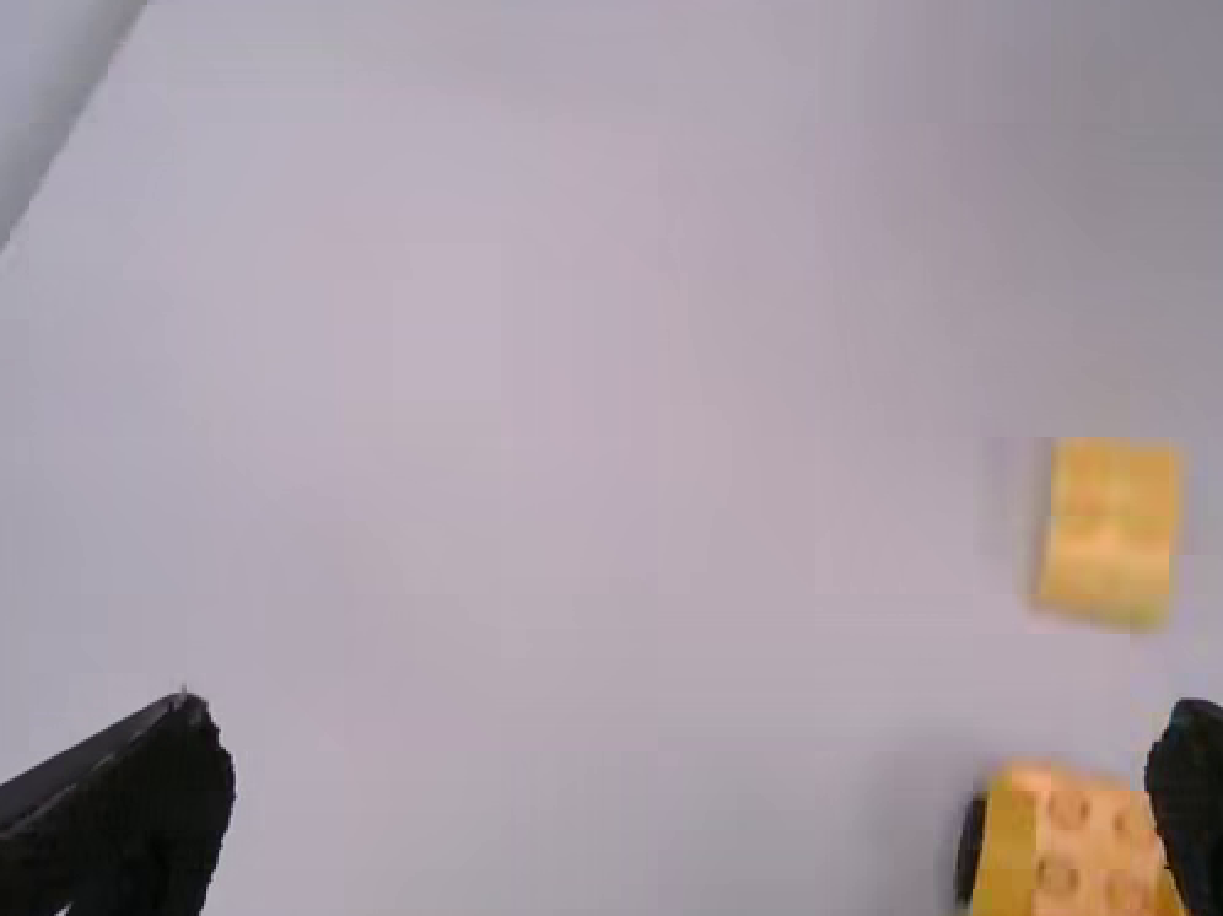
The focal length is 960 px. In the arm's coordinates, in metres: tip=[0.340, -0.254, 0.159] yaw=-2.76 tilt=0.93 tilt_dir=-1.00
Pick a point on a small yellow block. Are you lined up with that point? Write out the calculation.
Small yellow block: pixel (1113, 489)
Going straight down, the gripper lands at: (851, 824)
Offset right in the picture ≈ 0.079 m
Offset up in the picture ≈ 0.082 m
Picture right, in the arm's axes = (cos(yaw), sin(yaw)) = (cos(-2.76), sin(-2.76)) = (-0.928, -0.372)
Picture up, in the arm's axes = (-sin(yaw), cos(yaw)) = (0.372, -0.928)
Move = offset right × picture right + offset up × picture up = 0.079 × (-0.928, -0.372) + 0.082 × (0.372, -0.928) = (-0.043, -0.105) m
Target = tip + move = (0.340, -0.254) + (-0.043, -0.105) = (0.297, -0.359) m
Length of the move = √((-0.043)² + (-0.105)²) = 0.113 m
Lined up (within 0.02 m)? 0.113 ≥ 0.02, so no
